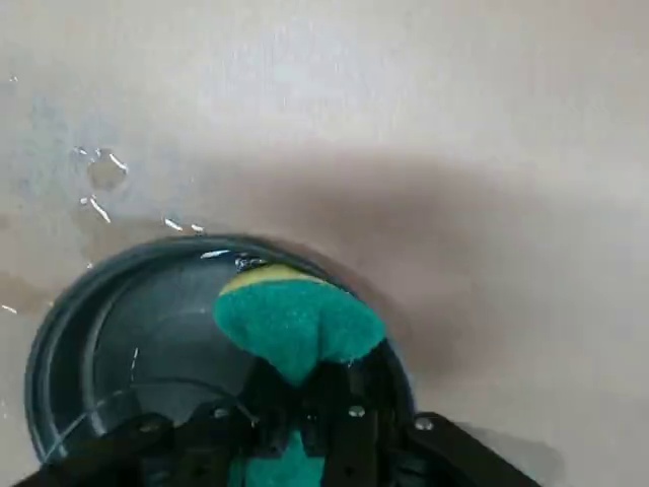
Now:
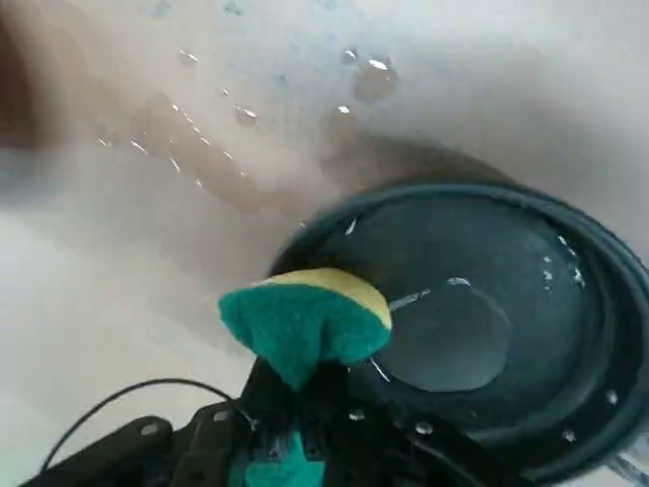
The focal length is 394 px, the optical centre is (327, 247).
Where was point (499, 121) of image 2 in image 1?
[220, 186]
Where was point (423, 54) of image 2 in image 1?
[140, 141]
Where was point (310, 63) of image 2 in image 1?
[46, 164]
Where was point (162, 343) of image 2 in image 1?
out of view
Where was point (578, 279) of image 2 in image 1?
hidden
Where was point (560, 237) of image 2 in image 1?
hidden
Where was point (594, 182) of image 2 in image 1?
[314, 223]
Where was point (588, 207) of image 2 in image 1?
[318, 245]
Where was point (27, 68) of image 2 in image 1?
out of view
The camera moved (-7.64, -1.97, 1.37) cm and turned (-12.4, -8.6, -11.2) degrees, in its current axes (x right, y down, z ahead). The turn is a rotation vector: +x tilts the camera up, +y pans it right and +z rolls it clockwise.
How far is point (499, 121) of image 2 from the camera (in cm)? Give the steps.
Match in image 1: (220, 186)
Lens distortion: small
Corrected for the turn = (220, 186) rotated by (12.4, 8.6, 11.2) degrees = (299, 82)
Disparity in x = 299 - 499 = -200 px
Pixels from centre = 299 - 327 = -28 px
Depth = (focal length * move right - pixels from centre * move ahead) / disparity = (394 * (-7.64) - (-28) * 1.37) / (-200) = (-3010.16 - (-38.36)) / (-200) = -2971.8 / (-200) = 14.9 cm
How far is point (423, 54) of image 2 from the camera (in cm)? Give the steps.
Match in image 1: (140, 141)
Lens distortion: small
Corrected for the turn = (140, 141) rotated by (12.4, 8.6, 11.2) degrees = (227, 21)
Disparity in x = 227 - 423 = -196 px
Pixels from centre = 227 - 327 = -100 px
Depth = (focal length * move right - pixels from centre * move ahead) / disparity = (394 * (-7.64) - (-100) * 1.37) / (-196) = (-3010.16 - (-137)) / (-196) = -2873.16 / (-196) = 14.7 cm
